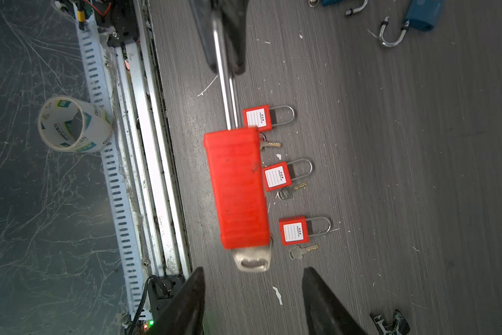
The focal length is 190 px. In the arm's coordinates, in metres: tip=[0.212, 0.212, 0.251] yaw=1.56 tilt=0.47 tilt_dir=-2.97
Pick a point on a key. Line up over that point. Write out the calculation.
Key: at (251, 260)
Where the gripper would land: (267, 197)
Offset right in the image: about 0.000 m
Offset up in the image: about 0.014 m, ignoring height (the point only appears below the landing spot because of the viewpoint)
Image right, in the arm's axes = (cos(yaw), sin(yaw)) = (cos(1.56), sin(1.56)) = (0.011, 1.000)
Image up, in the arm's axes = (-sin(yaw), cos(yaw)) = (-1.000, 0.011)
Move = offset right * image right + offset up * image up = 0.000 * (0.011, 1.000) + 0.014 * (-1.000, 0.011) = (-0.014, 0.000) m
New position = tip + move = (0.212, 0.212) + (-0.014, 0.000) = (0.198, 0.212) m
Distance to move = sqrt((-0.014)^2 + 0.000^2) = 0.014 m
Lined up to begin with (within 0.02 m)? 0.014 < 0.02, so yes
